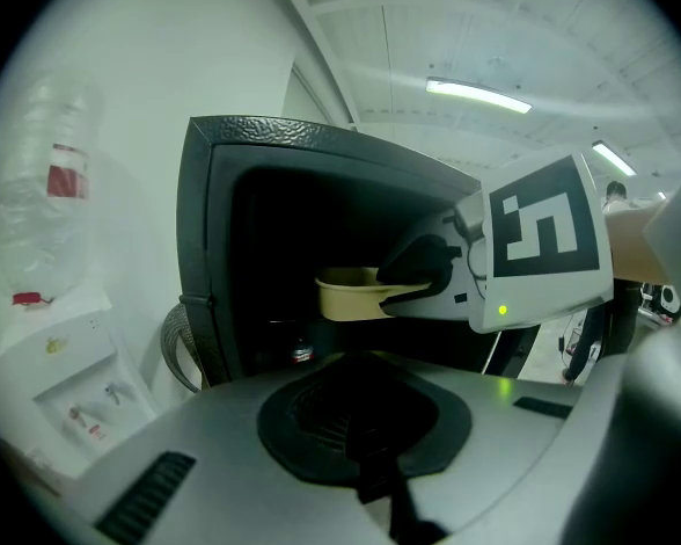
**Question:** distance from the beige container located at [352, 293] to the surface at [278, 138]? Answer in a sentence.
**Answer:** It's about 0.156 metres.

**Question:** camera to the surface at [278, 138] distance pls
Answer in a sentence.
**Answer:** Its depth is about 0.087 metres.

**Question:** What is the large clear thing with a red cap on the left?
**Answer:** It is a large water bottle sitting on a water dispenser.

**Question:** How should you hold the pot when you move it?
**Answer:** Grip its handle firmly and keep it level.

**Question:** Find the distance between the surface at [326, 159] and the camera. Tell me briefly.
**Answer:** 0.098 metres or so.

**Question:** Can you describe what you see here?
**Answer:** A gripper with a black-and-white square marker holds a small beige pot at the opening of a dark box-like compartment, with a water dispenser on the left and ceiling lights above.

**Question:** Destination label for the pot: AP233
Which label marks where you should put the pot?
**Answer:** The pot should go to the place labelled AP233.

